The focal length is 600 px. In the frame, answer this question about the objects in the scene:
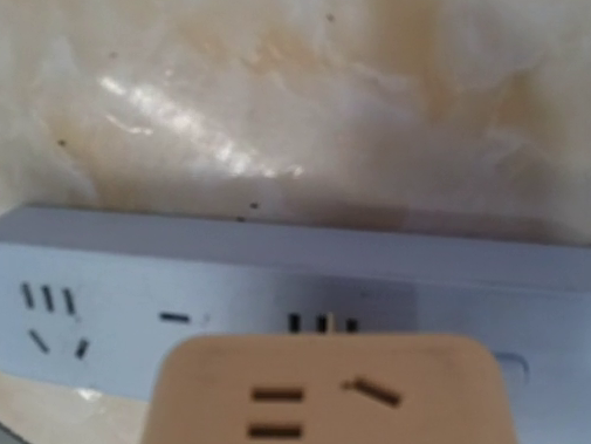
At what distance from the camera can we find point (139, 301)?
0.14m

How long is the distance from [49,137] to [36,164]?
0.033ft

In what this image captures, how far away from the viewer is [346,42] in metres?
0.13

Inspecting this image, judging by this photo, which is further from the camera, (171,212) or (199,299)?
(171,212)

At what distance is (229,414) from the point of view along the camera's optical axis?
0.269 ft

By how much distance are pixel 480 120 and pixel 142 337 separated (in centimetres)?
9.4

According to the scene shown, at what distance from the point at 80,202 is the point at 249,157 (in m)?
0.05

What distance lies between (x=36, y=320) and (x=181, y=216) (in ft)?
0.15

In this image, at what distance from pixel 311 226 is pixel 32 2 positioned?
0.09 meters

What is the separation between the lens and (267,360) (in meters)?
0.09

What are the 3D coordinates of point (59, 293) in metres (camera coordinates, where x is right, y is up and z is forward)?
(-0.058, -0.017, 0.142)

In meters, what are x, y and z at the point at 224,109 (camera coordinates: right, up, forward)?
(-0.017, 0.027, 0.142)

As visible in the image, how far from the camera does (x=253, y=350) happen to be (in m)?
0.09

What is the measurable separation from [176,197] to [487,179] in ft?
0.26

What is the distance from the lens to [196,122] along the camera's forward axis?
145mm

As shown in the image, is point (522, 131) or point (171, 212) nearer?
point (522, 131)

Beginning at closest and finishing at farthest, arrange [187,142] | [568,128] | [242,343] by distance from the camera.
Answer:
[242,343]
[568,128]
[187,142]

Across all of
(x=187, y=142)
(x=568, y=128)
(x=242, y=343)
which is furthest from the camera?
(x=187, y=142)

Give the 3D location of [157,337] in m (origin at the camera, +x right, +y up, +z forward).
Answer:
(-0.033, -0.028, 0.140)

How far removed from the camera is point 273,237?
140mm

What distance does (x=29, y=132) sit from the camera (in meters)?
0.16

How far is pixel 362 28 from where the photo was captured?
0.418 feet
